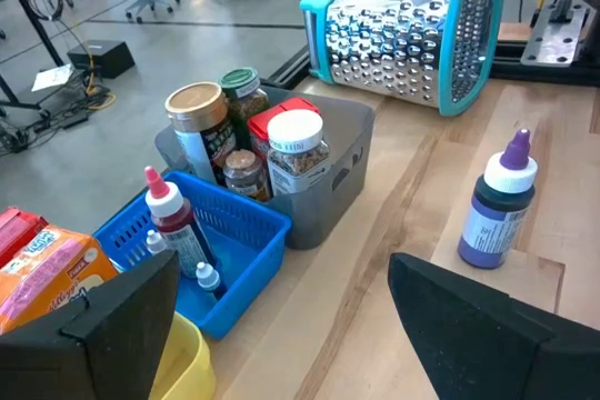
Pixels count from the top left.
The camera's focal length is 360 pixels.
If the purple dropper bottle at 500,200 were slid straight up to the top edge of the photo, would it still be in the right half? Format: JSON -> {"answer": "yes"}
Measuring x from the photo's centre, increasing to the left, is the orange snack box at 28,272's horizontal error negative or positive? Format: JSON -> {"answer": "positive"}
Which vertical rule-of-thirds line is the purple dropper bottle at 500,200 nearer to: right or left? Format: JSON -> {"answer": "right"}
